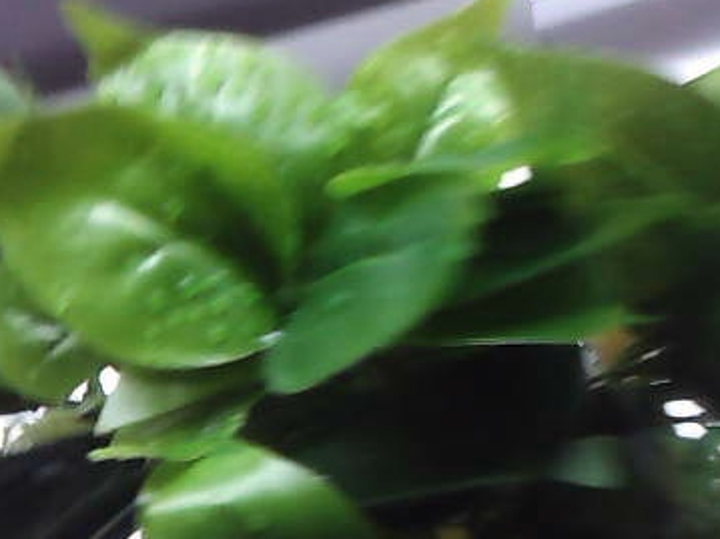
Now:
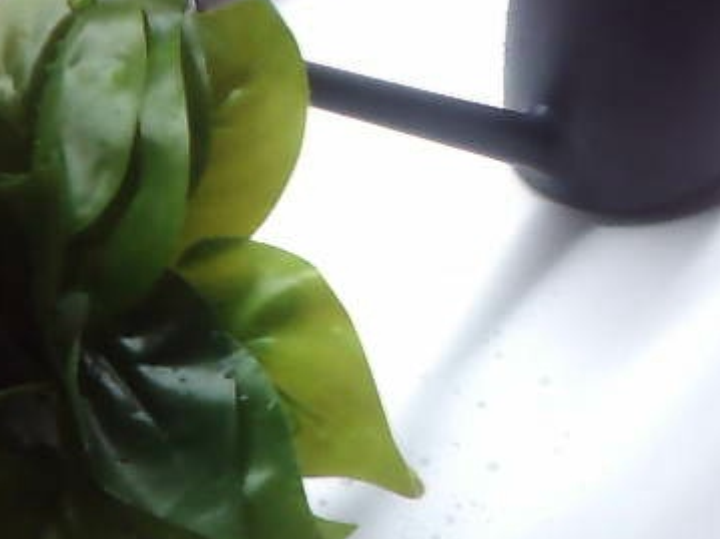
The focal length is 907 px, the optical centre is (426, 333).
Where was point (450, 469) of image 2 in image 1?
out of view
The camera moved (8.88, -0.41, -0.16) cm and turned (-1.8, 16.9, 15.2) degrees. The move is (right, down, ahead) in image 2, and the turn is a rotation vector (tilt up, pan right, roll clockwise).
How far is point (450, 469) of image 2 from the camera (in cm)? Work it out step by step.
Match in image 1: out of view, so can't triangulate
Estimated depth ≈ 40.7 cm
